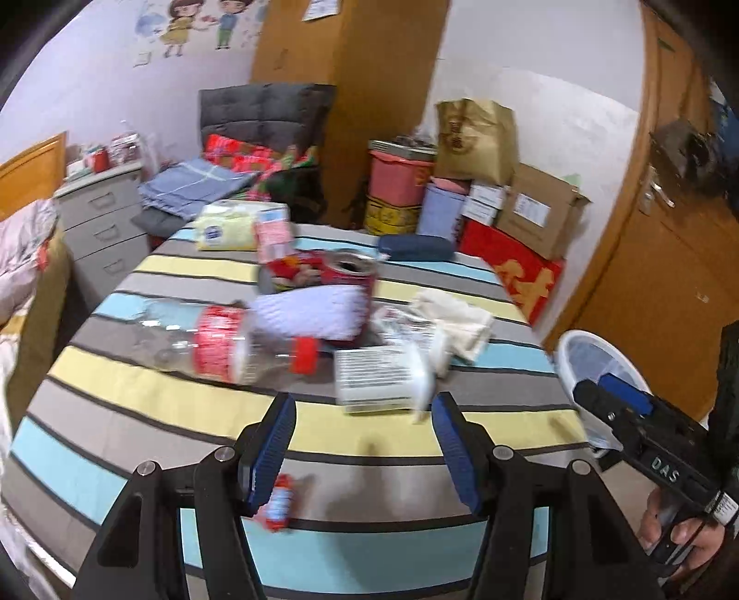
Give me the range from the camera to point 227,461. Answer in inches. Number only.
2.7
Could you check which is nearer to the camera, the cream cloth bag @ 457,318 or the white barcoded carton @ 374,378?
white barcoded carton
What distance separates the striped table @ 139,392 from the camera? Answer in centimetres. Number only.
17.6
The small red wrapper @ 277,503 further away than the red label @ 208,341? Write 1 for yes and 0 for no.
0
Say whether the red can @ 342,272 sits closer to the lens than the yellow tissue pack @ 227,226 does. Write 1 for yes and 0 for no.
1
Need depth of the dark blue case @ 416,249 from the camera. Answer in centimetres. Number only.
44.1
